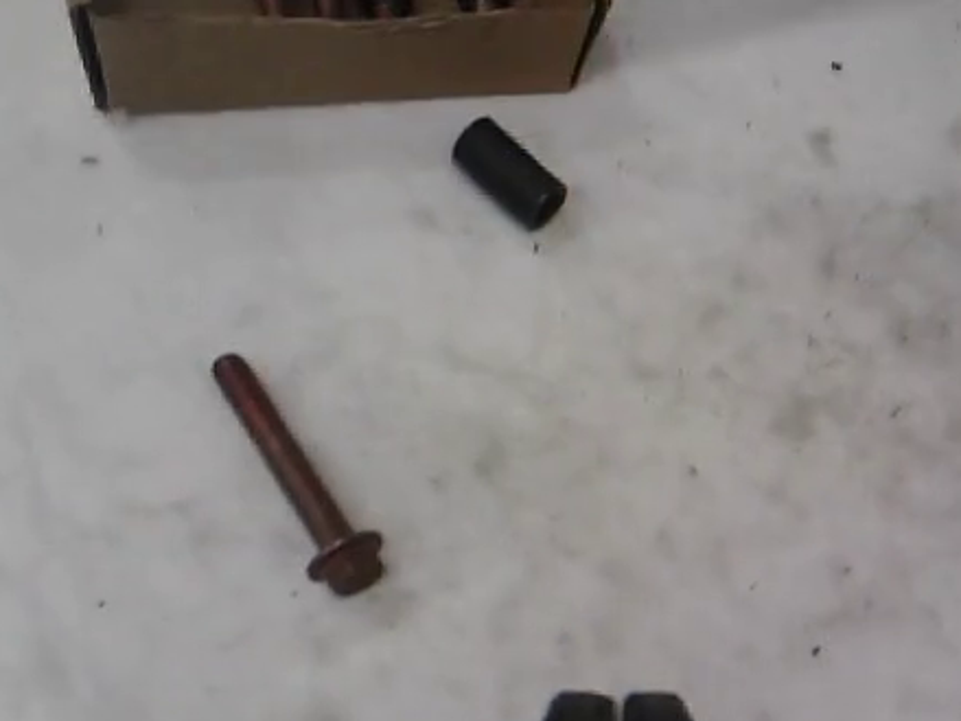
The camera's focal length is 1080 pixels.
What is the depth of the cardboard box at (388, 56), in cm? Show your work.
Physical size ≈ 14.9 cm
Edges: (82, 56), (583, 56)
Size in the image = 583 − 82 = 501 px
Distance from the camera = focal length × physical size / size in the image = 1080 × 14.9 / 501 = 32.1 cm
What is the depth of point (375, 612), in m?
0.277
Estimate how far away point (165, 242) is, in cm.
30.7
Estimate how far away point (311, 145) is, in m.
0.334
